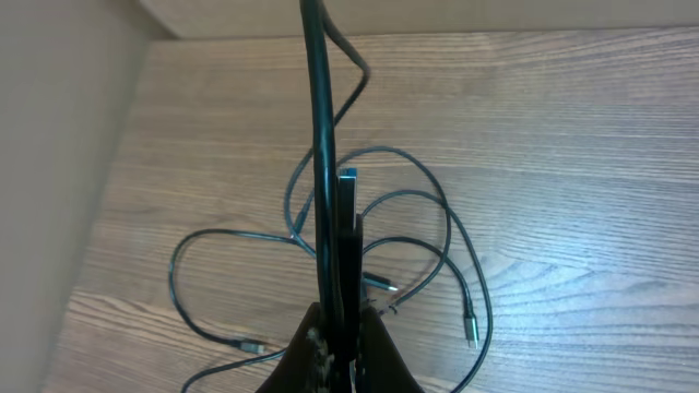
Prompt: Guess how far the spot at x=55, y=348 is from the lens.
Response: 18.2 inches

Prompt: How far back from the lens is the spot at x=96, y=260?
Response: 18.9 inches

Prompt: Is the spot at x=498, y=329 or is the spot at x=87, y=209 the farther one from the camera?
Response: the spot at x=87, y=209

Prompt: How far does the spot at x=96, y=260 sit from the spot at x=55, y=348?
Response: 4.8 inches

